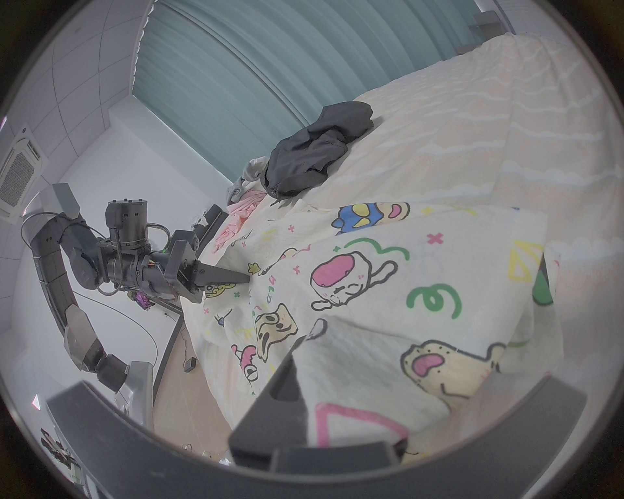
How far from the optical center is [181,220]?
6.481 feet

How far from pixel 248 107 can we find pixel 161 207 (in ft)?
5.548

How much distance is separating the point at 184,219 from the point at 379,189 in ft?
8.622

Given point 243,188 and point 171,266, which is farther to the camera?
point 243,188

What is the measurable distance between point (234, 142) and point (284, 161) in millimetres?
2024

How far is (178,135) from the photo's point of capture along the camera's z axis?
174.7 centimetres

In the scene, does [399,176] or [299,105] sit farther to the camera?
[299,105]

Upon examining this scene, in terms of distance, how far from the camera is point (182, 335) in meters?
1.737

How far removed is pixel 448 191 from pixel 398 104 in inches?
16.82

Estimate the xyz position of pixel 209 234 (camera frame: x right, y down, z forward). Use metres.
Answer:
(-1.440, -0.222, 2.137)

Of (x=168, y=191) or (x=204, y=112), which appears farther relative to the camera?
(x=168, y=191)

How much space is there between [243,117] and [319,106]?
84.5 cm

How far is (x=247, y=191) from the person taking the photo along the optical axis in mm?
595

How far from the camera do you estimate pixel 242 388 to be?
155mm

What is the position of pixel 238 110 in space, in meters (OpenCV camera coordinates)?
(-0.771, -1.453, 1.359)

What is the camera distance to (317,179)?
0.318 meters

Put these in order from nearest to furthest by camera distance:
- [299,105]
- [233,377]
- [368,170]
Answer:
[233,377]
[368,170]
[299,105]

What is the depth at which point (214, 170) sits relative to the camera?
2.180 meters

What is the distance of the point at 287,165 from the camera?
0.319m

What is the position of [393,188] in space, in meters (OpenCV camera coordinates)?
(0.097, -0.073, 0.182)

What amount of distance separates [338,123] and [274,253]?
1.058 feet

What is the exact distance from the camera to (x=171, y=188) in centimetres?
181.1

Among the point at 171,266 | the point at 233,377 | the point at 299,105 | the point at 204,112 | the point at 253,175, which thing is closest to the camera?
the point at 171,266
